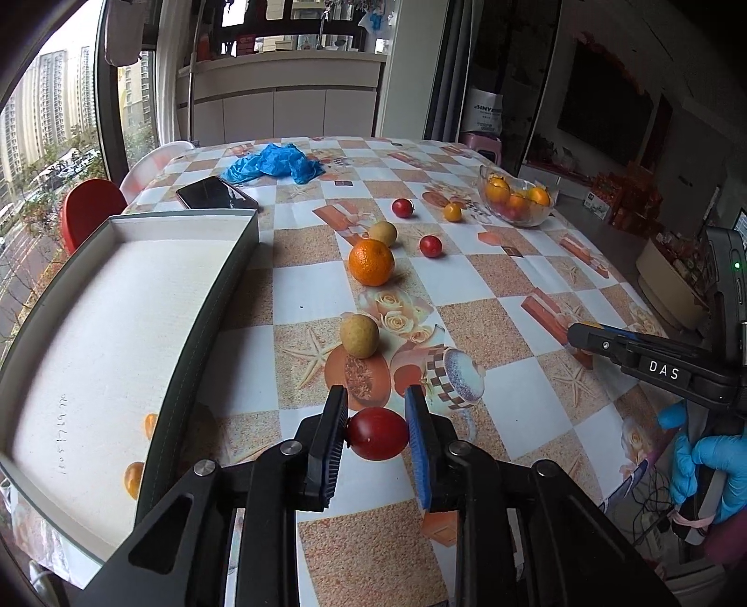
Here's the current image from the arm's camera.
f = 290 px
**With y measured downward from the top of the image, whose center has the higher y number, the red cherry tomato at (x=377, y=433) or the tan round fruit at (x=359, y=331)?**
the red cherry tomato

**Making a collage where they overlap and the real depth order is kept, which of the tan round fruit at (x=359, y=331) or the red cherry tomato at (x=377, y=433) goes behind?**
the tan round fruit

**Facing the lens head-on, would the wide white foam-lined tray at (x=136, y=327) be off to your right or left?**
right

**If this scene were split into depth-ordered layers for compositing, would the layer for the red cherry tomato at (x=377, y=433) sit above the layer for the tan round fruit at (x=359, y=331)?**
yes

